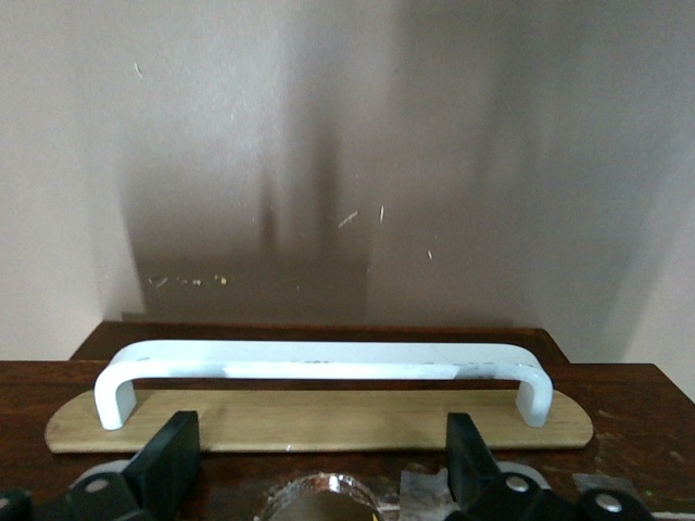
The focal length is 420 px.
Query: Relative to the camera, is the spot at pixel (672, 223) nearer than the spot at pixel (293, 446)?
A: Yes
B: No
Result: B
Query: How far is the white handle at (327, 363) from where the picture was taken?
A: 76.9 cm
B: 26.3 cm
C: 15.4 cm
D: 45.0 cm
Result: C
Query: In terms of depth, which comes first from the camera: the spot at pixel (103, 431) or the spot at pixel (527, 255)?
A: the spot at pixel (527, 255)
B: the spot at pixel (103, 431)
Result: B
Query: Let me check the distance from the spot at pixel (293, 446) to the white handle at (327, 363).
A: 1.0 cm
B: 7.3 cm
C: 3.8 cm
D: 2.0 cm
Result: C
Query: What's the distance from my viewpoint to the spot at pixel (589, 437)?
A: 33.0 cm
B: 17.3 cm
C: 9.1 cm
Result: B
